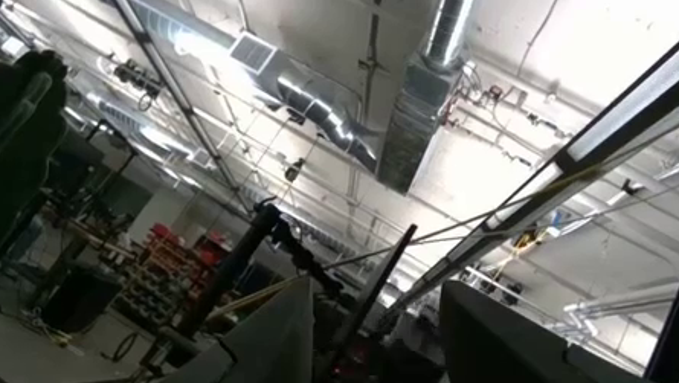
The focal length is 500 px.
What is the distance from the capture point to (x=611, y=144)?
1914 mm

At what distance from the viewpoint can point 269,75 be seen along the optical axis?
3394 mm

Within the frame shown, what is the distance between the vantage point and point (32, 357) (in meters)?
2.84

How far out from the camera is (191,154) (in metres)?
5.00

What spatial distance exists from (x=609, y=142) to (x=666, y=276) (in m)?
2.10

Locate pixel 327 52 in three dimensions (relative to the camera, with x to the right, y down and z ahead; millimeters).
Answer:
(-83, -909, 3289)

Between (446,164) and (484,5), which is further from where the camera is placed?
(446,164)

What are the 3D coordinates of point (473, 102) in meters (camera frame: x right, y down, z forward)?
(0.788, -0.518, 2.940)

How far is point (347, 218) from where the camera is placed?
5.21 metres

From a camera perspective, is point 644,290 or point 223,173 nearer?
point 644,290

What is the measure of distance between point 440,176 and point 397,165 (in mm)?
494

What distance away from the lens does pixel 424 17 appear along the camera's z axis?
2.59 metres

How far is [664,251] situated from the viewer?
3.19 metres

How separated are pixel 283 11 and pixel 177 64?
5.354ft

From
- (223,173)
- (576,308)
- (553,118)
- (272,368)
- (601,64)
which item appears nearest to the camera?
(272,368)

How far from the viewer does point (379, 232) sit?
202.66 inches

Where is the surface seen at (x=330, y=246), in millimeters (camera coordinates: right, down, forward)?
(-102, 596, 5324)

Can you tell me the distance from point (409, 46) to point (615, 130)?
4.311ft

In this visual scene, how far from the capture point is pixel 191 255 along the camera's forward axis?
4.78 metres

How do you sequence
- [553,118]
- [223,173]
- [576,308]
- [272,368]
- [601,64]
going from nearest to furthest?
[272,368] → [601,64] → [553,118] → [576,308] → [223,173]

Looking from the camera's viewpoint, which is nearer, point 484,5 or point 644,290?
point 484,5

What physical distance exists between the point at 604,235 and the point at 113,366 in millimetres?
3637

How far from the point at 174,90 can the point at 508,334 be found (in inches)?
186.23
